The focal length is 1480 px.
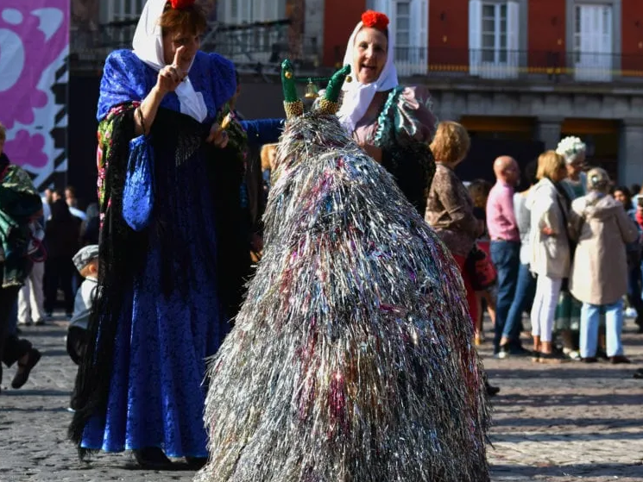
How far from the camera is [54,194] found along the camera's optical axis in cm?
1956

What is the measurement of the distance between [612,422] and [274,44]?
27437 millimetres

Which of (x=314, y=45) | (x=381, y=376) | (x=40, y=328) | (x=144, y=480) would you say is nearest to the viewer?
(x=381, y=376)

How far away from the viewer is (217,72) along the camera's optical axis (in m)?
6.44

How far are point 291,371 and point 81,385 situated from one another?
1.64 m

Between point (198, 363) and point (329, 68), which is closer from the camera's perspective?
point (198, 363)

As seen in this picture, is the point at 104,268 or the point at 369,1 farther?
the point at 369,1

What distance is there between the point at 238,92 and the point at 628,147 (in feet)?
113

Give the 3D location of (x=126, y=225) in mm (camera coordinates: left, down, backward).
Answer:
(811, -65, -6130)

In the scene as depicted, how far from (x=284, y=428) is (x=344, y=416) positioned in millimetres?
210

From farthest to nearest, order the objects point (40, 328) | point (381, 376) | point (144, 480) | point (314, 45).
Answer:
point (314, 45) → point (40, 328) → point (144, 480) → point (381, 376)

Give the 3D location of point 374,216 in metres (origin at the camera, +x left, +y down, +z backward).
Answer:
(-0.17, -0.08, -4.87)

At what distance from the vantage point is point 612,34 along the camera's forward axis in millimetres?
41722

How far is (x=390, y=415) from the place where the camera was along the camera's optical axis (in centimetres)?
465

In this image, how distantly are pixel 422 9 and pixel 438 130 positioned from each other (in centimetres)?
3134

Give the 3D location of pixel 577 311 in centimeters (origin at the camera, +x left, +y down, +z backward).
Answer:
(-231, 64, -1336)

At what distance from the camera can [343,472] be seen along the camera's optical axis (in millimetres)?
4637

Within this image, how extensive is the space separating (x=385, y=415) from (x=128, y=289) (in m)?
1.86

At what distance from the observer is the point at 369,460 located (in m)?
4.64

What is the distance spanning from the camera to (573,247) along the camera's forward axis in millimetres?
12647

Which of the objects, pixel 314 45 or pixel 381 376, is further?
pixel 314 45

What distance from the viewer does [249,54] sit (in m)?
36.7

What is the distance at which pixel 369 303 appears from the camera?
473 centimetres
